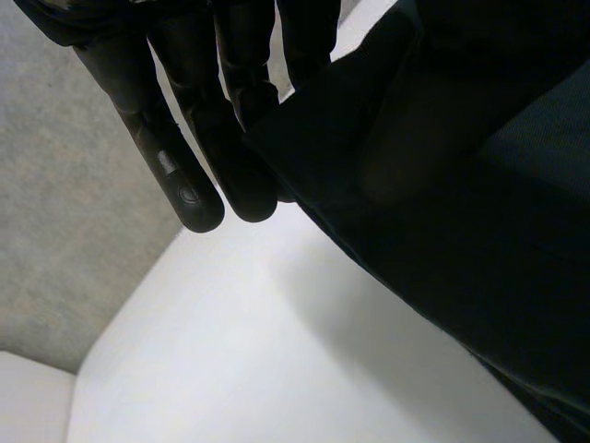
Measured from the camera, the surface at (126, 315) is 559 millimeters away.
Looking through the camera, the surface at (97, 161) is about 527 millimeters away.
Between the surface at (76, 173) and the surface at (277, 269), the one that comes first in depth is the surface at (277, 269).
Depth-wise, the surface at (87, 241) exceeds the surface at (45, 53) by 83 millimeters.
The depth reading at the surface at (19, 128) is 478 millimeters.
